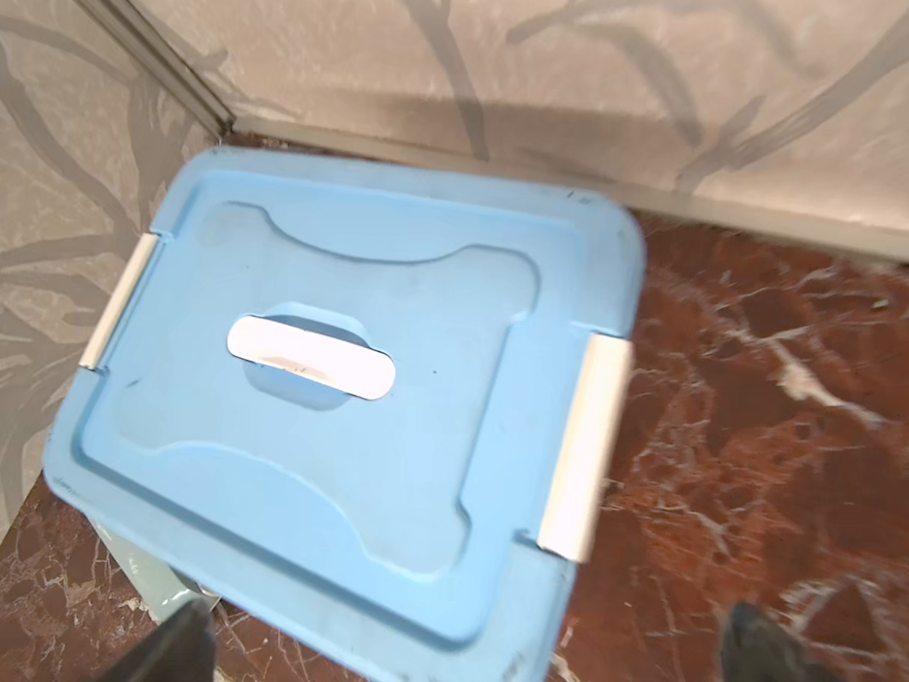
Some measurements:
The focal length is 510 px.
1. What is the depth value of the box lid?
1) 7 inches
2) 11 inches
2
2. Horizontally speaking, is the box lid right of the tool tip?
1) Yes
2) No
2
